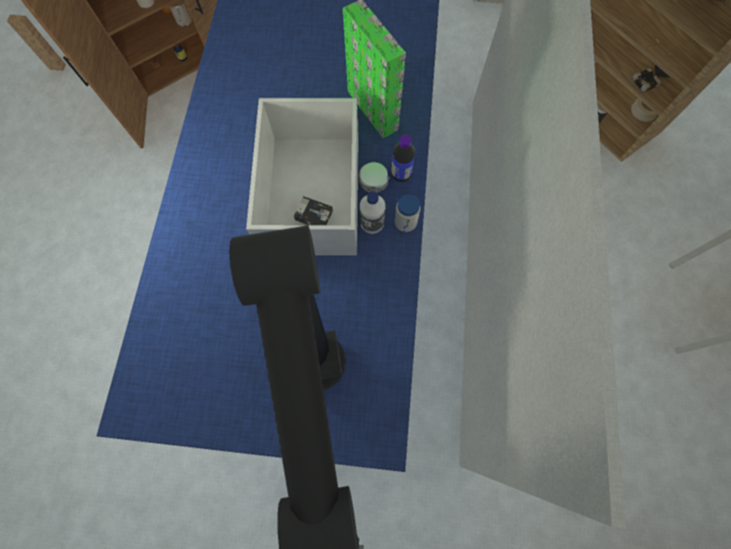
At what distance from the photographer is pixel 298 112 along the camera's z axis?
4.113ft

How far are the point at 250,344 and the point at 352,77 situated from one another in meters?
0.812

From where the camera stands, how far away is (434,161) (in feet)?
7.240

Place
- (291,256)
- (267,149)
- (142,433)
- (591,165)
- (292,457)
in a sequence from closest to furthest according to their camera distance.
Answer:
(291,256)
(292,457)
(591,165)
(142,433)
(267,149)

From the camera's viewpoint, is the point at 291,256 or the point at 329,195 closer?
the point at 291,256

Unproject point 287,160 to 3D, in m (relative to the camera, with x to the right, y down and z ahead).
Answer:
(-0.230, -0.335, 1.349)

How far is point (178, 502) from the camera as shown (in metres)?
1.735

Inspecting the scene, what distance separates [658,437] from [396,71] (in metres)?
1.703

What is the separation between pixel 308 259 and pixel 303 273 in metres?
0.021

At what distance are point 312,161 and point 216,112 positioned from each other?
35.1cm

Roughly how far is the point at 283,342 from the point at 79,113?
229.2cm

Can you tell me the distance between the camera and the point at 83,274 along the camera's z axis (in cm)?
203.2

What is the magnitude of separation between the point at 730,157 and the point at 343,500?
98.10 inches

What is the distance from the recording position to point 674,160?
2.200 meters

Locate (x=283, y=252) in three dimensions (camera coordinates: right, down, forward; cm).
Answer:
(-11.8, -3.1, 65.9)

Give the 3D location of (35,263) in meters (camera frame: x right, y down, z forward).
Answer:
(-1.480, -0.047, 2.051)

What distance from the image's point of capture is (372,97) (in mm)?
1280

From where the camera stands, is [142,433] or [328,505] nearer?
[328,505]

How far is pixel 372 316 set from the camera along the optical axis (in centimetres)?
119.9

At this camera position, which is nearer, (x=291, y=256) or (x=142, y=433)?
(x=291, y=256)

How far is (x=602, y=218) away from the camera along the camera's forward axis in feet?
2.683

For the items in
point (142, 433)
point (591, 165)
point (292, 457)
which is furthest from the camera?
point (142, 433)

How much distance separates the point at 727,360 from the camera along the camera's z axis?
1893mm
